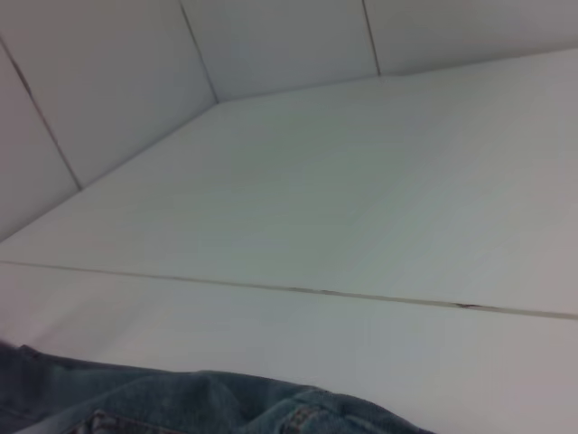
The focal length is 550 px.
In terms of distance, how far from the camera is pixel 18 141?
2.616 ft

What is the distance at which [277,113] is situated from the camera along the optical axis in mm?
940

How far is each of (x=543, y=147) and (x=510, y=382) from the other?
303 millimetres

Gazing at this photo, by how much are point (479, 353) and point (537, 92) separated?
0.441m

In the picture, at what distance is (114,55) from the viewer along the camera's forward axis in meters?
0.902

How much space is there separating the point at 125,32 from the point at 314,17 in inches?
12.37

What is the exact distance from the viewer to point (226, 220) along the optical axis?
612 millimetres

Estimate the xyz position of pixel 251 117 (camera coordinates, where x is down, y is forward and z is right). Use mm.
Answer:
(-181, 976, -78)

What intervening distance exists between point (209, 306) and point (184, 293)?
0.149ft

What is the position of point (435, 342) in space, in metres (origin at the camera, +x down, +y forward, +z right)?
(0.076, 0.336, 0.086)

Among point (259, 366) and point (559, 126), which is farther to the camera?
point (559, 126)

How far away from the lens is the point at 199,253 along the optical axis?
559 mm

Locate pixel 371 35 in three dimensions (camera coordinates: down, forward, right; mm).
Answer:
(-289, 870, 121)

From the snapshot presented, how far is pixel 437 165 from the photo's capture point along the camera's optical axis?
1.849 ft

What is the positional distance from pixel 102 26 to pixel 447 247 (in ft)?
2.308

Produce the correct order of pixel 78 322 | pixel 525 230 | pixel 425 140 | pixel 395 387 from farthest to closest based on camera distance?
pixel 425 140 > pixel 78 322 > pixel 525 230 > pixel 395 387

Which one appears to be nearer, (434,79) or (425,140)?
(425,140)

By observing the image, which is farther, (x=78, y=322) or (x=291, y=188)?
(x=291, y=188)

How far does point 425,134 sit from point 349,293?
304 millimetres

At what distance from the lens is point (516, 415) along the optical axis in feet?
0.896

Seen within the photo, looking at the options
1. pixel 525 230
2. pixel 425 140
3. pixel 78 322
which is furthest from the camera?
pixel 425 140

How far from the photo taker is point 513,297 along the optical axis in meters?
0.351

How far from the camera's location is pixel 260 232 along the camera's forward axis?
0.555 m
